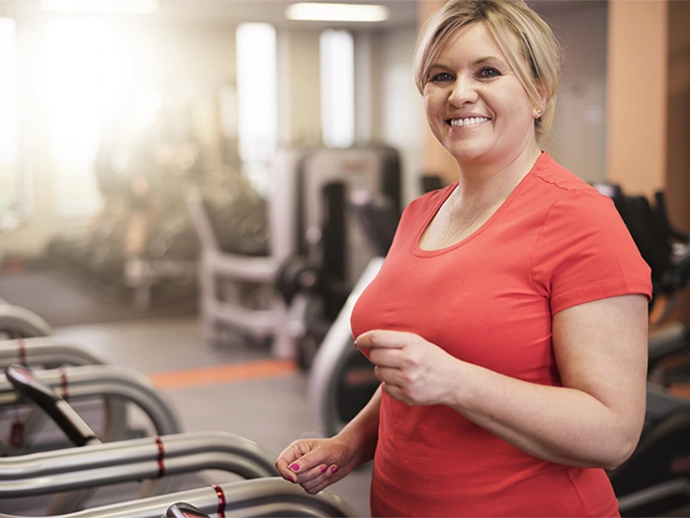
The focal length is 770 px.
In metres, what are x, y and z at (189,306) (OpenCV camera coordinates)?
(-1.49, 0.45, 7.38)

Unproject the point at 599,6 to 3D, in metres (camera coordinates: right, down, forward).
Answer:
(2.10, -2.08, 6.37)

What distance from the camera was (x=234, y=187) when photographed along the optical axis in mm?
8602

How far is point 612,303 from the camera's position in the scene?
895 mm

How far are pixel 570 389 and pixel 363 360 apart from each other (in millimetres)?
2463

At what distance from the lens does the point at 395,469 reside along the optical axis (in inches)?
42.6

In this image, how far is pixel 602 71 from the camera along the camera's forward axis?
6.32m

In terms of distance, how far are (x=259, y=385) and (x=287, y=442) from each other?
1029 millimetres

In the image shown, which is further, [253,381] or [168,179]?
[168,179]

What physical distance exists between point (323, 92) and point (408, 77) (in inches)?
40.1

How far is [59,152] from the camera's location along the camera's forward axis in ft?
27.9

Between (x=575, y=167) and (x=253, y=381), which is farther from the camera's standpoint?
(x=575, y=167)

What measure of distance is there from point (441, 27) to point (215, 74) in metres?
8.13

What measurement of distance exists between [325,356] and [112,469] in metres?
1.80

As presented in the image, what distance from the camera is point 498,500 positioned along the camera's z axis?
995mm

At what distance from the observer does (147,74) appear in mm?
8587

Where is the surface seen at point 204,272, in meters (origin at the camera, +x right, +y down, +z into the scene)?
(-1.02, 0.10, 5.61)

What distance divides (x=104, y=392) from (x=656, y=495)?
1.87m

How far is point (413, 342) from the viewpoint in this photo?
825 millimetres

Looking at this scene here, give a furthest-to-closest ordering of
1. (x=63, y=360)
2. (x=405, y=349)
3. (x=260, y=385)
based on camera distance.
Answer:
1. (x=260, y=385)
2. (x=63, y=360)
3. (x=405, y=349)

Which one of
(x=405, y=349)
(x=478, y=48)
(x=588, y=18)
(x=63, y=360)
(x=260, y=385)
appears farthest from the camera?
(x=588, y=18)

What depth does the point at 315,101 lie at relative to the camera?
29.2ft

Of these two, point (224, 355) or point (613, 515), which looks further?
point (224, 355)
